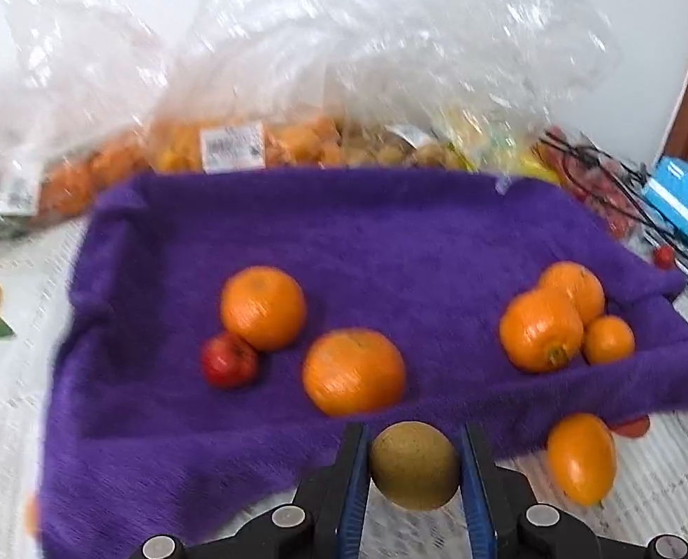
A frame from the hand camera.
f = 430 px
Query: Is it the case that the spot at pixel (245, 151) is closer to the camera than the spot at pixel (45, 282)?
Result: No.
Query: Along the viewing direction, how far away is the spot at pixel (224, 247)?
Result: 27.3cm.
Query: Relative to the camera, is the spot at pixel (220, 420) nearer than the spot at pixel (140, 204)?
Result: Yes.
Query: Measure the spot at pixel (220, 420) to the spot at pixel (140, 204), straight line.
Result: 14.8cm.
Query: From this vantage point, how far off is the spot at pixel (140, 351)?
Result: 19.2cm.
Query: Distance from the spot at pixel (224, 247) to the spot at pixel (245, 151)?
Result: 11.1cm.
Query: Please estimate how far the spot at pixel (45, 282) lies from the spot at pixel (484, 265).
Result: 30.4cm.
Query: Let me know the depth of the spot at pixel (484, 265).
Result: 28.5cm.
